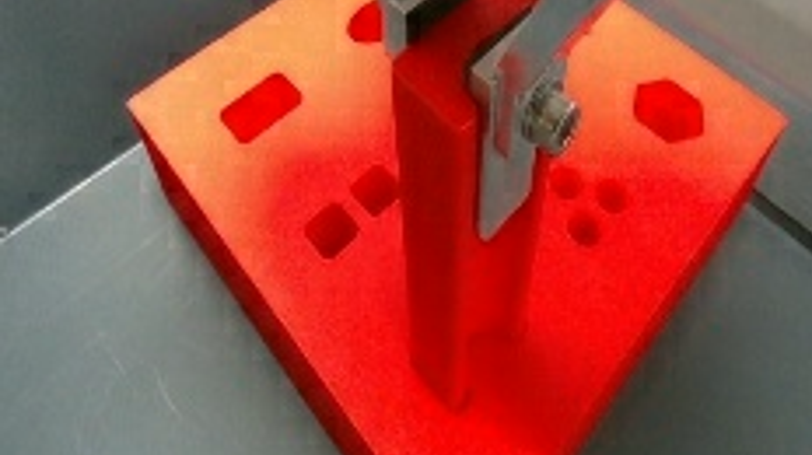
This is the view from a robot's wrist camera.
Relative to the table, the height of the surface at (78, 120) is 2.2 cm.
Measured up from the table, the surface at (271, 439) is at 0.0 cm.
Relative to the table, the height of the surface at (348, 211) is 4.9 cm.
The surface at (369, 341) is 4.9 cm above the table.
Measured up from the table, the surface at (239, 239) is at 4.9 cm.
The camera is 22.8 cm above the table.
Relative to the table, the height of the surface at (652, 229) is 4.9 cm.
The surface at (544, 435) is 4.9 cm above the table.
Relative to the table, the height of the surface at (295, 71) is 5.0 cm.
